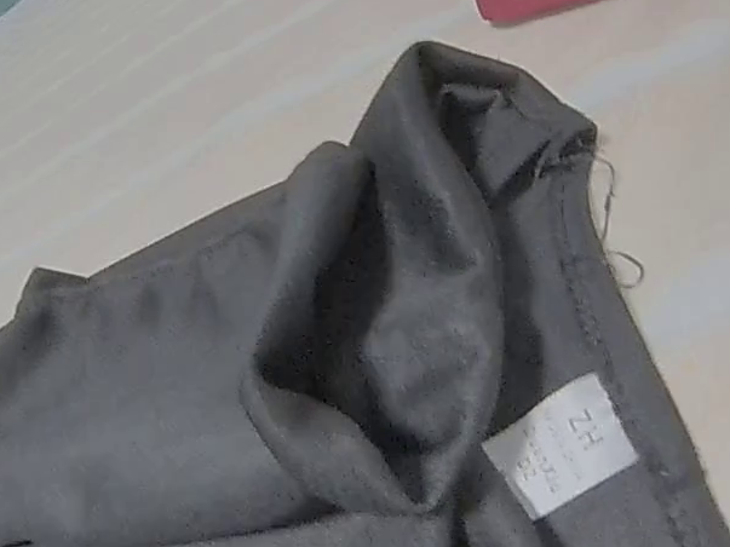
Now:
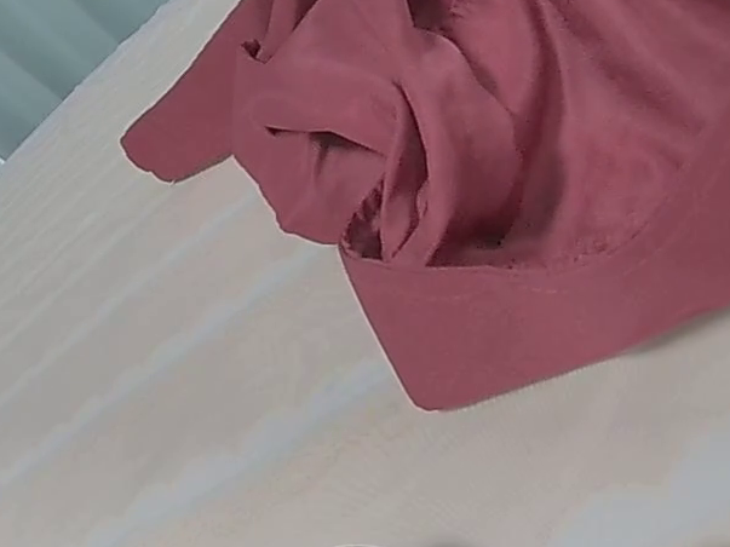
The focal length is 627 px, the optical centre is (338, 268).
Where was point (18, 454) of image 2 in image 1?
[97, 129]
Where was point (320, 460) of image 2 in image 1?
hidden
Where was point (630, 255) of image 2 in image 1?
out of view
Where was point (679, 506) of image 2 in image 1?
[670, 59]
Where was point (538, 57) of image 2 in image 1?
out of view
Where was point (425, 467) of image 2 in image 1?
hidden
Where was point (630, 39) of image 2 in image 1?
out of view
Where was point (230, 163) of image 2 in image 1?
out of view
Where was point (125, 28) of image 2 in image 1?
out of view
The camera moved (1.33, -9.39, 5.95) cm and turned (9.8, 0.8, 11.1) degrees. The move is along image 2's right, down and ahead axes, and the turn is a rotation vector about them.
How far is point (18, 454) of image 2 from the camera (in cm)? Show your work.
Same point in image 1: (97, 129)
Lens distortion: too large to triangulate
Estimated depth ≈ 31.4 cm
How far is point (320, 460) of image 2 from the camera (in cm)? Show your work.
Same point in image 1: hidden, so can't triangulate
Estimated depth ≈ 17.7 cm
